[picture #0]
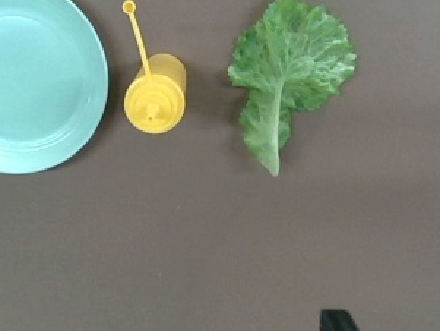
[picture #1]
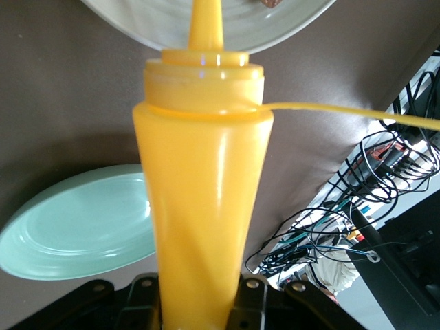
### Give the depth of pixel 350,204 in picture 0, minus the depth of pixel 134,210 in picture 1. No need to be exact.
32 centimetres

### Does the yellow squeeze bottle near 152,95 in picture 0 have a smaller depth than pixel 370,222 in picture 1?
yes

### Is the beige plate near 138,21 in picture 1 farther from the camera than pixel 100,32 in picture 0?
no

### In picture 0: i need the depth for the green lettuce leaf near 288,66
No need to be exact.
~56 centimetres

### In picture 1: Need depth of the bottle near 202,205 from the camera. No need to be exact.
~9 centimetres

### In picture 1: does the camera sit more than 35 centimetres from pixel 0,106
no

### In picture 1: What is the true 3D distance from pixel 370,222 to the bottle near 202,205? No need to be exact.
~82 centimetres

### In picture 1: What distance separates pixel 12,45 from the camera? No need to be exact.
~14 centimetres

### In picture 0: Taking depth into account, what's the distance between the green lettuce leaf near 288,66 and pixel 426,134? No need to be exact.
~17 centimetres

